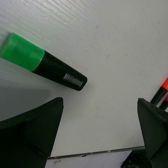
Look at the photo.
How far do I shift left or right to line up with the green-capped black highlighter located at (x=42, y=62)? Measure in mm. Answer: 60 left
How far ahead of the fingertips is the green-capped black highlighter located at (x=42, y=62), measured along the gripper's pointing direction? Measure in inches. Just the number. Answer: 1.1
